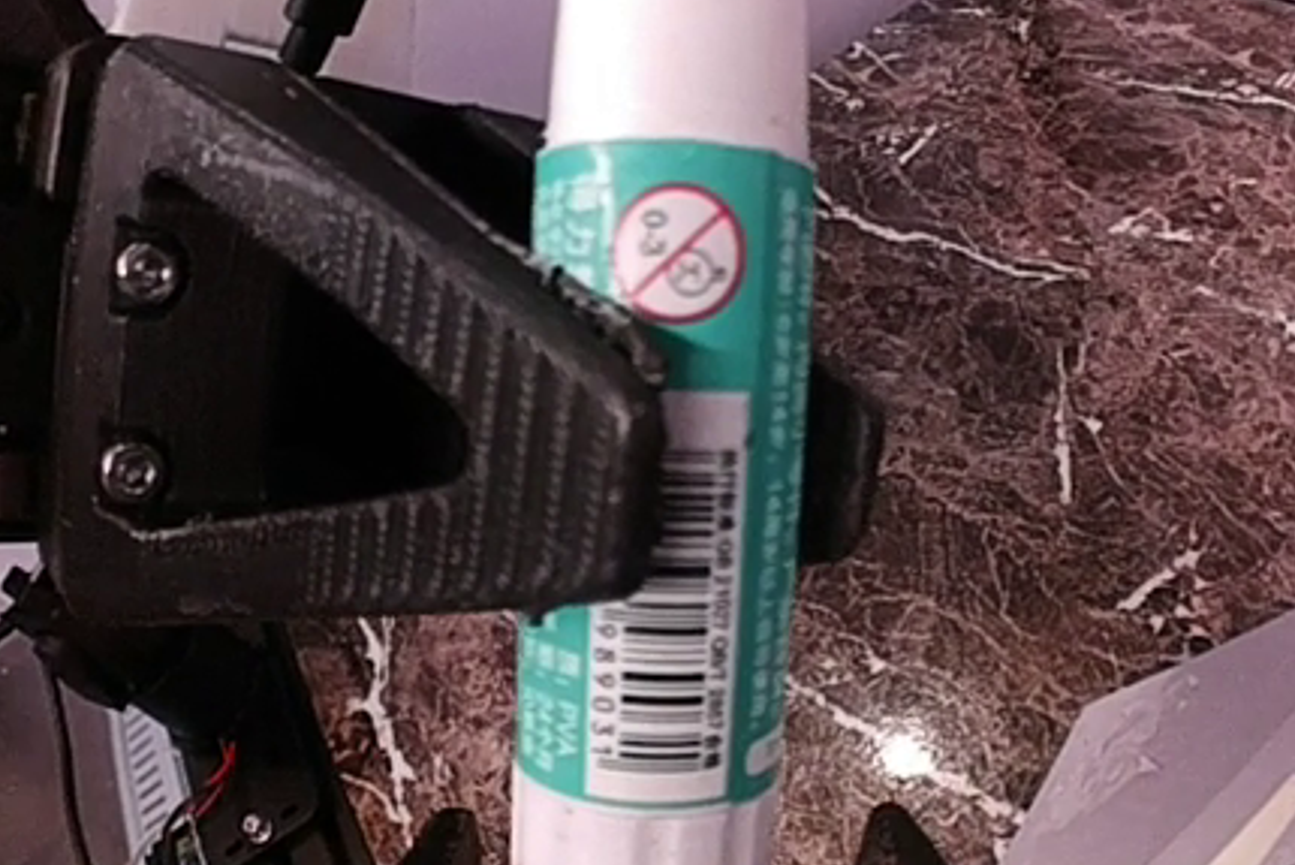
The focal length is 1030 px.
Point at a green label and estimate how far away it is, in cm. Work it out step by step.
Location: (655, 688)
Edge pixels: (653, 805), (676, 143)
Size in pixels = sqrt((676 - 653)**2 + (805 - 143)**2) = 662 px
True size ~ 5.1 cm
Distance from the camera = focal length * true size / size in pixels = 1030 * 5.1 / 662 = 7.9 cm
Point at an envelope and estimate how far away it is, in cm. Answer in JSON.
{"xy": [1278, 845], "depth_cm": 26.6}
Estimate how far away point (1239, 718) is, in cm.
30.0
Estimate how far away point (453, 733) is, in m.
0.426
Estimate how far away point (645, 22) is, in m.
0.078
